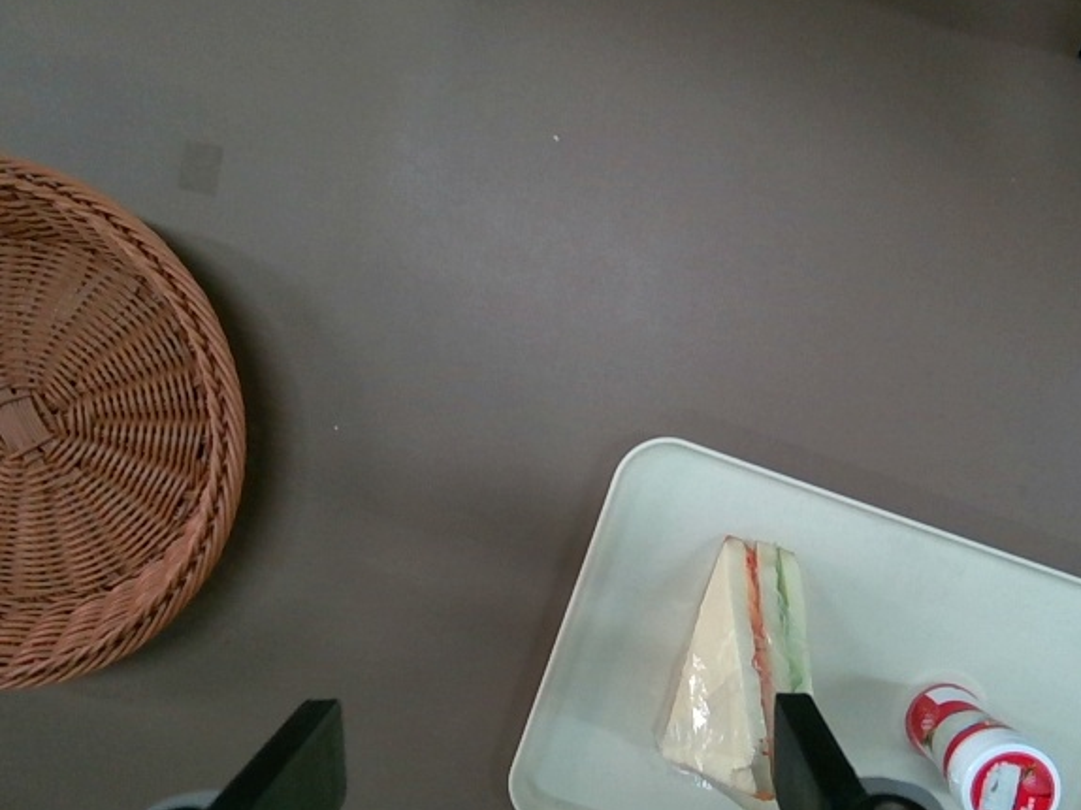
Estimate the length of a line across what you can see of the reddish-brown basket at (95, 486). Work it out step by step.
Actual size: about 24.3 cm
Edge pixels: (123, 210), (123, 656)
Apparent size = 656 - 210 = 446 px
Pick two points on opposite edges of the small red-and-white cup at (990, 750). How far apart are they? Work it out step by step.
Actual size: about 4.7 cm
Edge pixels: (946, 783), (1016, 732)
Apparent size = sqrt((1016 - 946)^2 + (783 - 732)^2) = 87 px
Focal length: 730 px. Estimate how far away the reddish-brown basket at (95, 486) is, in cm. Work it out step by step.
Distance = focal length * actual size / apparent size = 730 * 24.3 / 446 = 39.8 cm
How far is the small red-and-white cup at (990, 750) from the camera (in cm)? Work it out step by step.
Distance = focal length * actual size / apparent size = 730 * 4.7 / 87 = 39.4 cm
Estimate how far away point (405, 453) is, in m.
0.454
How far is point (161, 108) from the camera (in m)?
0.437
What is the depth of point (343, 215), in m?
0.443
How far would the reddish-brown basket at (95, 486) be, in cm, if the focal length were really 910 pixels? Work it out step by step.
Distance = focal length * actual size / apparent size = 910 * 24.3 / 446 = 49.6 cm
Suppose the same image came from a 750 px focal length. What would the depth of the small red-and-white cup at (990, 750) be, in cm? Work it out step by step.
Distance = focal length * actual size / apparent size = 750 * 4.7 / 87 = 40.5 cm
